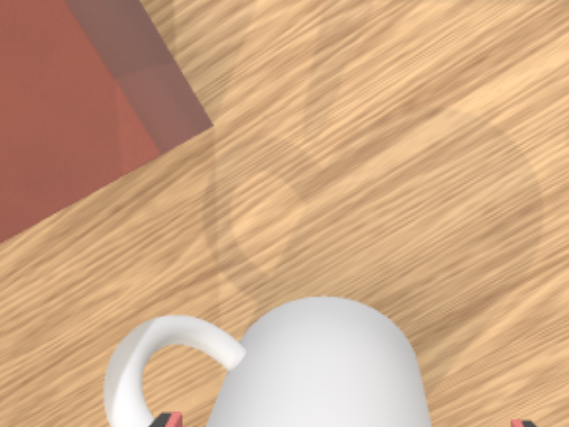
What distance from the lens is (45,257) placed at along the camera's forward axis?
0.232 meters

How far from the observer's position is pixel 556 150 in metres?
0.196

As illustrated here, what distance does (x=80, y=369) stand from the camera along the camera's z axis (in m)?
0.244

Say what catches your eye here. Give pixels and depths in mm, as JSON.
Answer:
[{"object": "block", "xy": [24, 86], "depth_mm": 152}]

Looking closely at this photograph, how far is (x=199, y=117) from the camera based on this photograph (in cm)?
19.8
